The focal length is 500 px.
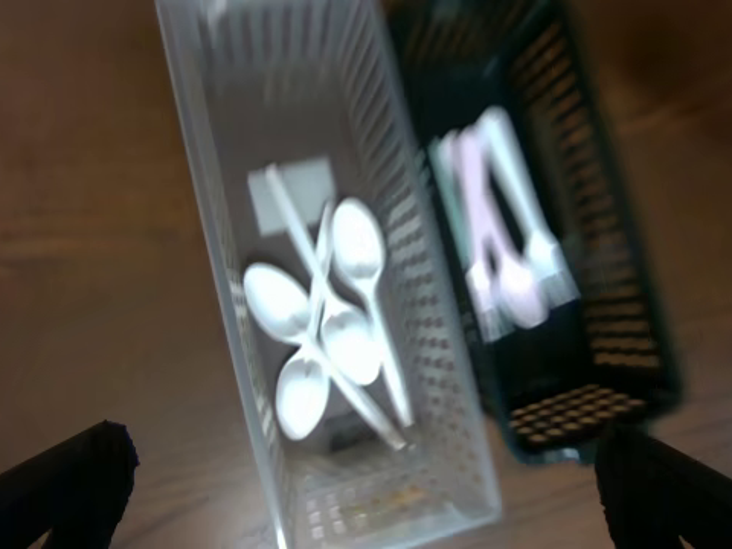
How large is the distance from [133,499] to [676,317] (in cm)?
43.9

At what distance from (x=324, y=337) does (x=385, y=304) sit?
2.02 inches

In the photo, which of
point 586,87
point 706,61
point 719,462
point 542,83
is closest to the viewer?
point 586,87

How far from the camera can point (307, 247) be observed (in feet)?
1.17

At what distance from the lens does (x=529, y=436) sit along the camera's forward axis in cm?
32.2

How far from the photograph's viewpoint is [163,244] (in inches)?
13.55

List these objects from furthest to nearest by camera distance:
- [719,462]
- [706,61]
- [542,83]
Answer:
[706,61]
[719,462]
[542,83]

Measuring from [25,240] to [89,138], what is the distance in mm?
82

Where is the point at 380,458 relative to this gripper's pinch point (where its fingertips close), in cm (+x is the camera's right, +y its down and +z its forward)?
(1.3, 9.9, 26.2)

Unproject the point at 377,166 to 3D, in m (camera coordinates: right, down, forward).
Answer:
(0.008, -0.076, 0.353)

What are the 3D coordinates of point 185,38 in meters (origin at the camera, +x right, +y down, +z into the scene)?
(-0.107, -0.140, 0.290)

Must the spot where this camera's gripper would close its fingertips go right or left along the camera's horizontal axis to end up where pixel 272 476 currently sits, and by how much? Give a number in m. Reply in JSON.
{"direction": "left", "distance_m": 0.049}

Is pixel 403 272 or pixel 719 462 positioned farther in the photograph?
pixel 719 462

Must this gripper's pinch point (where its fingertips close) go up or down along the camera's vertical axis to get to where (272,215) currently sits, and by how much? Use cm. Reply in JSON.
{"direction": "up", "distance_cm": 7.6}

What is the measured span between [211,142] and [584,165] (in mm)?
257

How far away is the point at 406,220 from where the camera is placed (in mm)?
329

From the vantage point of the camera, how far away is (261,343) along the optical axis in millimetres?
347

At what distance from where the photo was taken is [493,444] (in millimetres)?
374

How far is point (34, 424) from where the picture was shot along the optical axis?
0.32 m

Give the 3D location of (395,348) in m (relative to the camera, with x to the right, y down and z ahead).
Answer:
(0.022, 0.054, 0.365)

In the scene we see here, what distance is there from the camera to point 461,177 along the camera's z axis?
0.37m

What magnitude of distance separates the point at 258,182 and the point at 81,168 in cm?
12.1

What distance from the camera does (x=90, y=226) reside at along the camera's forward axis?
33.6 cm

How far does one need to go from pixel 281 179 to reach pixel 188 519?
0.24m

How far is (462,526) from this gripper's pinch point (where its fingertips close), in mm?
218

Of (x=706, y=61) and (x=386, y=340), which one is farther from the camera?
(x=706, y=61)
